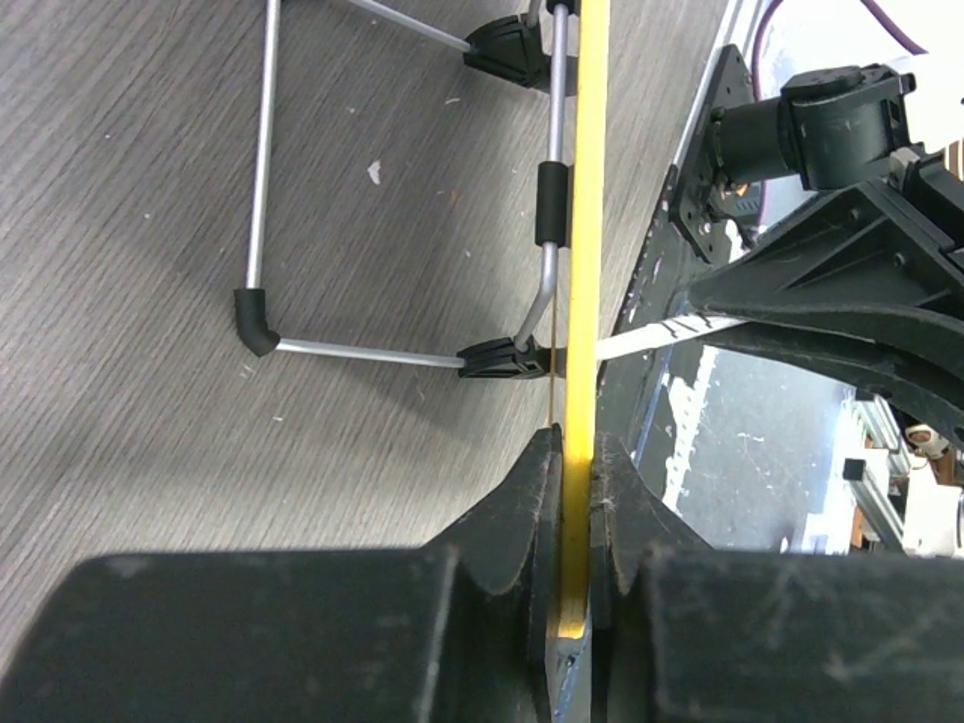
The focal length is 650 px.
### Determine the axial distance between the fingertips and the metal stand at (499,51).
roughly 246 mm

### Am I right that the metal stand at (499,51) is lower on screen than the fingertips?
no

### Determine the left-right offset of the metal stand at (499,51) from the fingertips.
38 mm to the left

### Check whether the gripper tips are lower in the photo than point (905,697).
no

